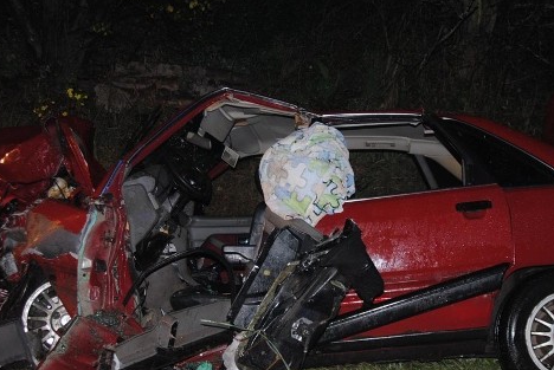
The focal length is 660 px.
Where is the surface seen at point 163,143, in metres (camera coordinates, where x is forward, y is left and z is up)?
(4.53, 0.76, 0.28)

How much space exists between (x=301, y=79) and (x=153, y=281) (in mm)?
5779

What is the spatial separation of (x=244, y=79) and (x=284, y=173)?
6.07 metres

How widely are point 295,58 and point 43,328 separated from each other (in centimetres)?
666

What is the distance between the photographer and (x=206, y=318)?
12.5 feet

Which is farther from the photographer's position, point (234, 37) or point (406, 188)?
point (234, 37)

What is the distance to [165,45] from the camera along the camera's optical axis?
10.6 m

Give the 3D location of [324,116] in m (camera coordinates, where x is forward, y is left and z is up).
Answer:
(4.25, -0.31, 0.44)

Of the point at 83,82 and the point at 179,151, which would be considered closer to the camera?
the point at 179,151

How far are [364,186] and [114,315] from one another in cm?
304

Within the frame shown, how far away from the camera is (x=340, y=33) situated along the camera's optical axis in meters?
10.8

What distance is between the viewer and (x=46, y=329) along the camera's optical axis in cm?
441

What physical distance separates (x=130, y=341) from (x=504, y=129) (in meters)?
2.58

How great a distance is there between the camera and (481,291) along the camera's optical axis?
3.65 m

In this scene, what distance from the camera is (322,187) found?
3588 millimetres

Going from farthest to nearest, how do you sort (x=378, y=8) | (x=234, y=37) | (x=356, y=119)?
1. (x=234, y=37)
2. (x=378, y=8)
3. (x=356, y=119)

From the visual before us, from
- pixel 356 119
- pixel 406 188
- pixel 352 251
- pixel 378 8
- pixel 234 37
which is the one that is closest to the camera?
pixel 352 251

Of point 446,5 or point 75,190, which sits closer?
point 75,190

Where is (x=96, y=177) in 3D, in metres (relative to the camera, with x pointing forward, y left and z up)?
(4.55, 1.22, 0.05)

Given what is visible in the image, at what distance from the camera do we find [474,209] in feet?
12.4

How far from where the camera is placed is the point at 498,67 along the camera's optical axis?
8.63 metres

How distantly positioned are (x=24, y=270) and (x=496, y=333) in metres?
3.01

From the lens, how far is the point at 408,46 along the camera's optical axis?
8535 millimetres
